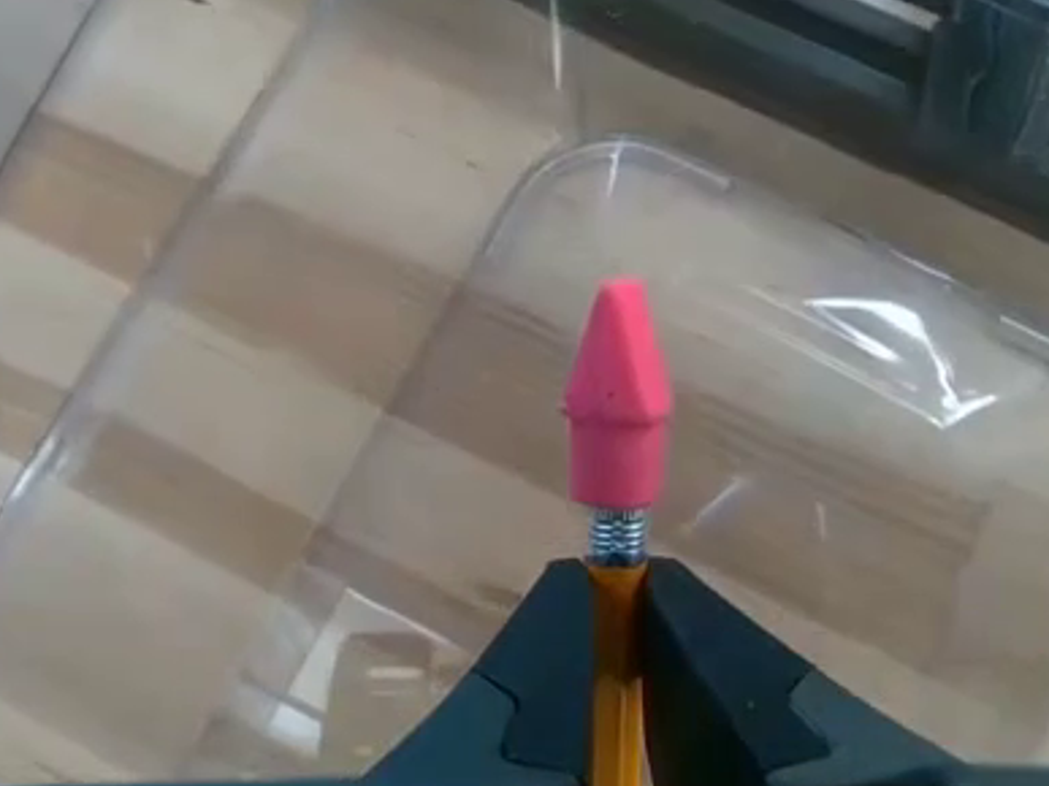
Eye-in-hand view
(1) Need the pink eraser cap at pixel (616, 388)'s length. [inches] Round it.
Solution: Roughly 1 inch at its longest.
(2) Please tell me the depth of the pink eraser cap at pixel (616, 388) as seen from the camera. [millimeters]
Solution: About 96 millimeters.
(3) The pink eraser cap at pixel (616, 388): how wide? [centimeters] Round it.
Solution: Maybe 1 centimeter.
